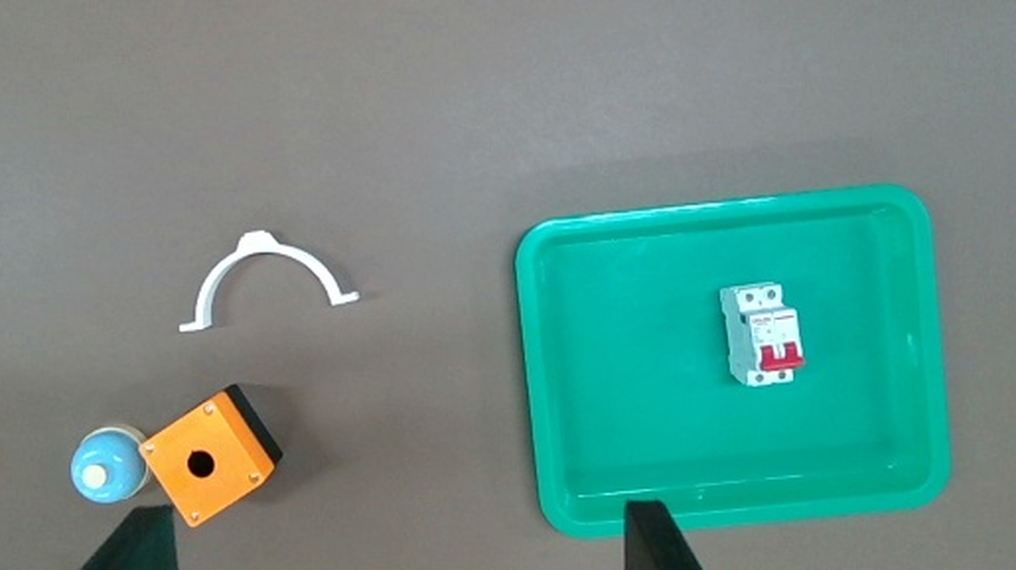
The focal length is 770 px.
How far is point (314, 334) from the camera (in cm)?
65.5
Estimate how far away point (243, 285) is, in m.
0.656
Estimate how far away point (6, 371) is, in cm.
66.7
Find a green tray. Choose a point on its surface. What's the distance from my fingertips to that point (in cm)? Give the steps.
Where the fingertips would meet: pixel (400, 517), depth ≈ 16.4 cm
Green tray: pixel (640, 413), depth ≈ 64.6 cm
Forward = object depth − fingertip depth = 64.6 − 16.4 = 48.2 cm
Right of the fingertips ≈ 17.1 cm
Down from the fingertips ≈ 8.7 cm
Straight-line distance = √(forward² + right² + down²) = √(48.2² + 17.1² + 8.7²) = 51.9 cm
